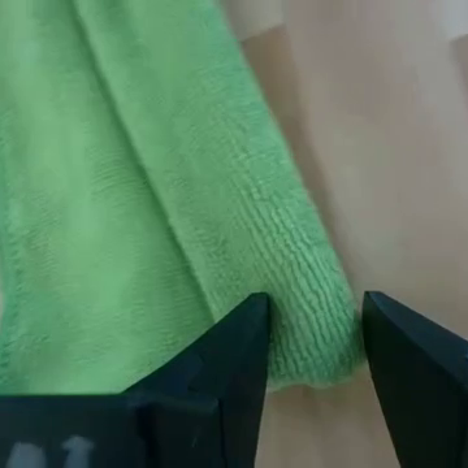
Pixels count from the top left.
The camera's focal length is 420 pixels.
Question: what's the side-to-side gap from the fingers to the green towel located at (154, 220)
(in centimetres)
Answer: 4.8 to the left

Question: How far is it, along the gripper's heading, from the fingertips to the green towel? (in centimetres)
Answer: 3.0

